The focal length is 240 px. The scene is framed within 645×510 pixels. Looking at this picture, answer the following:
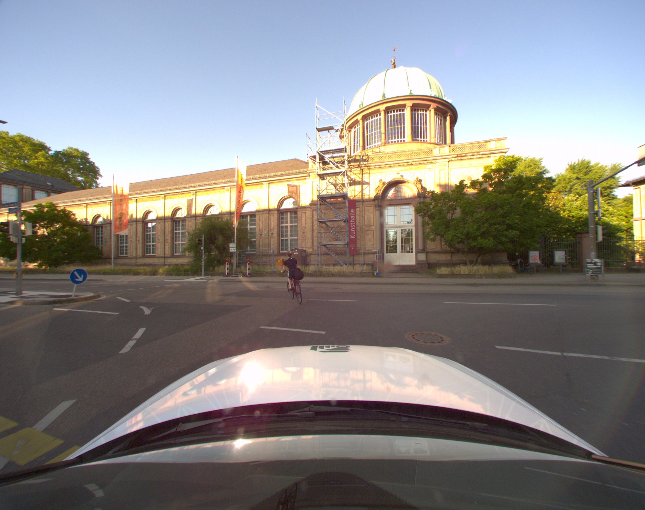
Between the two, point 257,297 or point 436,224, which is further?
point 436,224

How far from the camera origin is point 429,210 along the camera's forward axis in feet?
54.5

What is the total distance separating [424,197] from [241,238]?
1666cm

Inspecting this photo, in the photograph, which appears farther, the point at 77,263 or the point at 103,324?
the point at 77,263

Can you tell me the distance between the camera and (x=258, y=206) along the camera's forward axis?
85.2 feet

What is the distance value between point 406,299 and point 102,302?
35.6ft

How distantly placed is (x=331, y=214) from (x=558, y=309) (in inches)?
706

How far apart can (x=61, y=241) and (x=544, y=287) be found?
44837 mm

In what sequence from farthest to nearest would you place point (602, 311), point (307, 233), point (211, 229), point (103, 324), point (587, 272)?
point (307, 233)
point (211, 229)
point (587, 272)
point (602, 311)
point (103, 324)

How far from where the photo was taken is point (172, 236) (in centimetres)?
2979

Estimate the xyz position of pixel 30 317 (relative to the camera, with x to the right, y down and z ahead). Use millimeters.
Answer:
(-7845, 1660, 6380)

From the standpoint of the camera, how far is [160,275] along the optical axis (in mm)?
22080

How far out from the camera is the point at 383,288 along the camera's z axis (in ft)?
40.1

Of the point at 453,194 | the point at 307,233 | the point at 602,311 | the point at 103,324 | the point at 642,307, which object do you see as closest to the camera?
the point at 103,324

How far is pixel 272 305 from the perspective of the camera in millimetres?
7569

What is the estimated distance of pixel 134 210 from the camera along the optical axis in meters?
31.5

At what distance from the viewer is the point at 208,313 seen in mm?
6720

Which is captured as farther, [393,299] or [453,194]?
[453,194]

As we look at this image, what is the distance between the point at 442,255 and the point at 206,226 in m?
20.2

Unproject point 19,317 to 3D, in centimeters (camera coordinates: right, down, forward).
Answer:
(-816, 167, 641)

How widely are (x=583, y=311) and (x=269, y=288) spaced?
11.8m

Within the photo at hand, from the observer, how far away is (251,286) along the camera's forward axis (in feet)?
45.9

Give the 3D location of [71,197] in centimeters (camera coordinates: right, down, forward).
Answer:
(-4227, -916, 3998)
